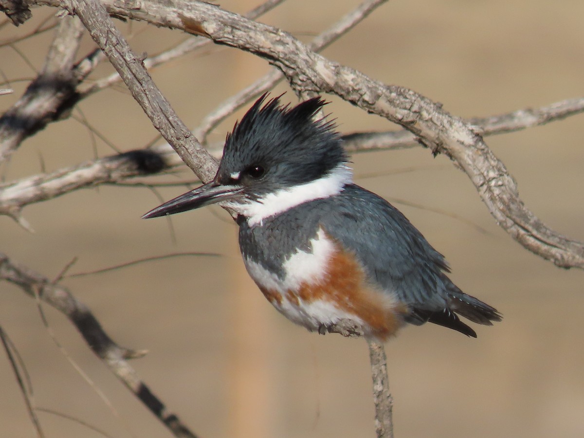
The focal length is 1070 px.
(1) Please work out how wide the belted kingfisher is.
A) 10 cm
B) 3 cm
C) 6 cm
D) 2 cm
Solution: A
